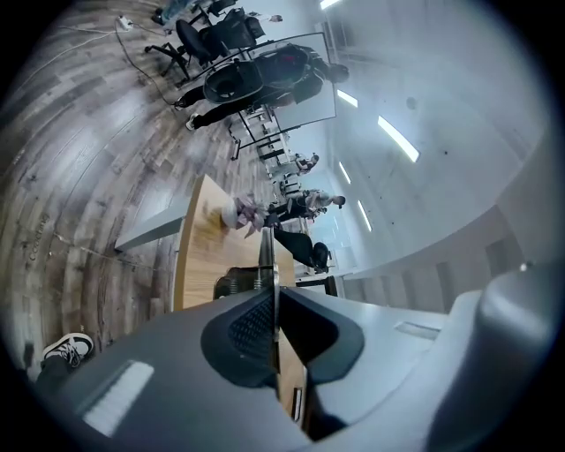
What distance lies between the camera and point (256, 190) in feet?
8.904

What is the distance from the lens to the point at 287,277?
676mm

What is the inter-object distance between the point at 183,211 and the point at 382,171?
516.4cm

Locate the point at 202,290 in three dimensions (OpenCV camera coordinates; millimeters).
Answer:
(-121, 104, 181)

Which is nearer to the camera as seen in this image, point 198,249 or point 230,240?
point 198,249

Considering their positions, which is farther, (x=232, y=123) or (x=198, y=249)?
(x=232, y=123)

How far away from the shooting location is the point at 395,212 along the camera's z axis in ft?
11.211

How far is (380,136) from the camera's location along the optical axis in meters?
2.958

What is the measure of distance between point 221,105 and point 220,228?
1498mm

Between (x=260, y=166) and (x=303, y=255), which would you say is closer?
(x=303, y=255)

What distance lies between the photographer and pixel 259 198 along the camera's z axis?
9.289 feet

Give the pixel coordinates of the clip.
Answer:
(266,252)

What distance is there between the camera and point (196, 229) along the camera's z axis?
0.663ft

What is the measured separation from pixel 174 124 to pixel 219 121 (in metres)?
1.049

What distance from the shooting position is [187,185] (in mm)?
1049

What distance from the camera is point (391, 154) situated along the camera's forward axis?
2842 millimetres

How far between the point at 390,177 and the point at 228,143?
14.523ft

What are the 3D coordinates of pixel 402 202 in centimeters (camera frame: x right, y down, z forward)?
(356.7, -63.8, 303.6)
